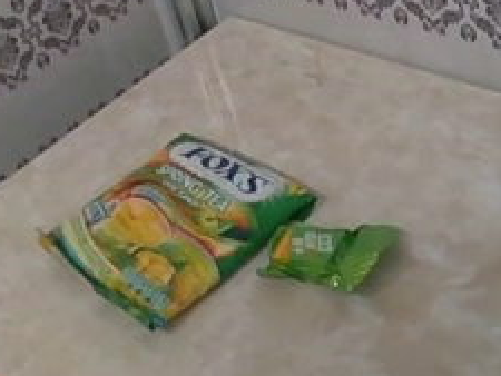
<question>Work out how long the small green wrapper at <337, 259> is.</question>
<answer>I make the small green wrapper at <337, 259> about 6.9 cm.</answer>
